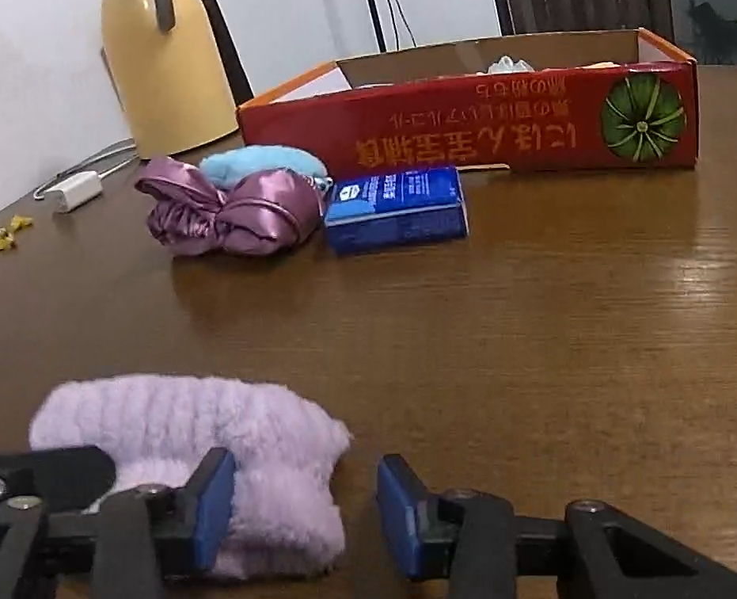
Relative to the camera, pixel (372, 203) sits at a depth of 312 millimeters.
In this photo, of pixel (366, 428) and pixel (381, 349), the one closer to the camera is pixel (366, 428).
The image puts pixel (407, 444) at a depth of 187 millimeters.
